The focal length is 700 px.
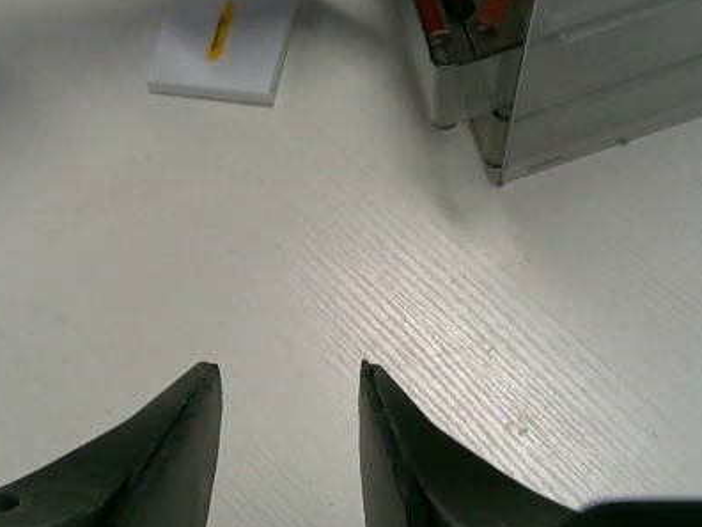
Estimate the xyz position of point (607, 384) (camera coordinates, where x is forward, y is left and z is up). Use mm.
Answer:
(325, -119, -56)

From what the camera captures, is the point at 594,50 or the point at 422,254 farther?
the point at 422,254

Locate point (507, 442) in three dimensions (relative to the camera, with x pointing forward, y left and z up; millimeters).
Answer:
(321, -72, -83)

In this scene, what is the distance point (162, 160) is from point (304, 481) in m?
0.195

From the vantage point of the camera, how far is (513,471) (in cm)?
31.6

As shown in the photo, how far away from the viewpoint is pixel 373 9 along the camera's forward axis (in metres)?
0.409

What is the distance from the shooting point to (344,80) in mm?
396

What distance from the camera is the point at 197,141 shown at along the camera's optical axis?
395 mm

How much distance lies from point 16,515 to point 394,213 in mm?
308

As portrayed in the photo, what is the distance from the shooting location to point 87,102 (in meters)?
0.413

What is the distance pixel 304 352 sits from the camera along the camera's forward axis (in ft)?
1.136

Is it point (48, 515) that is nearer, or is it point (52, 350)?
point (48, 515)

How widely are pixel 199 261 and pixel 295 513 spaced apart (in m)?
0.140

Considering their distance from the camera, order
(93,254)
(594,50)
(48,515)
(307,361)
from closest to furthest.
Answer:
(48,515) < (594,50) < (307,361) < (93,254)

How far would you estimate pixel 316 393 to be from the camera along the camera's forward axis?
1.110ft

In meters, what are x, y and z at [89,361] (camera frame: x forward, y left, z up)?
(0.357, 0.138, -0.051)

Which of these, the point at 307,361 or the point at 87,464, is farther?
the point at 307,361

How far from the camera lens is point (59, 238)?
15.12 inches

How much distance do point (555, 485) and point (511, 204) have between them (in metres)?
0.139

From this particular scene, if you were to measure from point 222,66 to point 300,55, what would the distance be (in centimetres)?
4.5

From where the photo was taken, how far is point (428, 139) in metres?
0.378

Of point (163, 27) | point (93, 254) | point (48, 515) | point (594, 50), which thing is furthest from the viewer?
point (163, 27)

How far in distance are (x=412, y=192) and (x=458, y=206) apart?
0.99 inches
